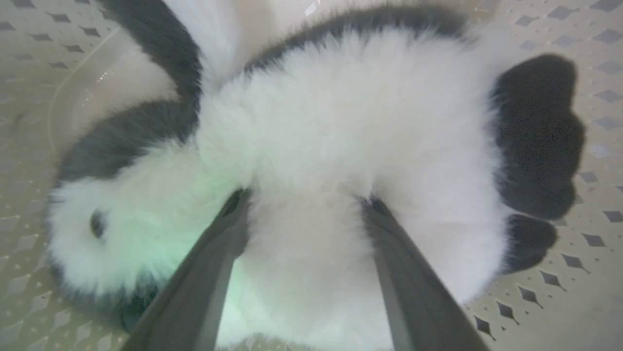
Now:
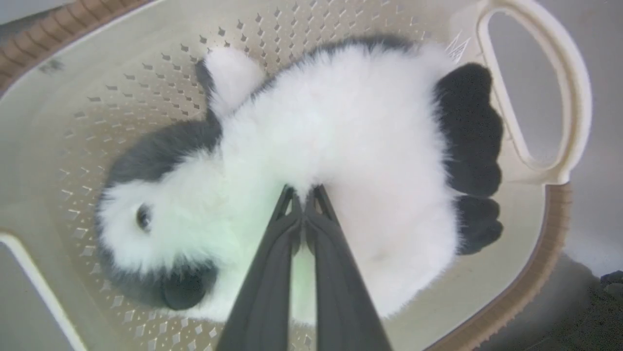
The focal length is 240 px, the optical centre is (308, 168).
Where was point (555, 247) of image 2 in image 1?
out of view
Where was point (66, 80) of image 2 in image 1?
out of view
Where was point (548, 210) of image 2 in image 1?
out of view
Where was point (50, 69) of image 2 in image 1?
out of view
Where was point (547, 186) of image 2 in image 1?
out of view
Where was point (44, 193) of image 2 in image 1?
out of view
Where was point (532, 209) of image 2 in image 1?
out of view
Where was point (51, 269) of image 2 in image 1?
out of view
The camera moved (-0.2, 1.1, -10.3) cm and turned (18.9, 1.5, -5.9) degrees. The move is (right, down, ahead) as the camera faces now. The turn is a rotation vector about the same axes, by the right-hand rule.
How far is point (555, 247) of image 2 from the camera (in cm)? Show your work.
Same point in image 1: out of view, so can't triangulate
Depth by eye: about 14.0 cm
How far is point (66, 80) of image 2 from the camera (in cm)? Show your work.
Same point in image 1: out of view, so can't triangulate
Depth by eye: about 12.3 cm
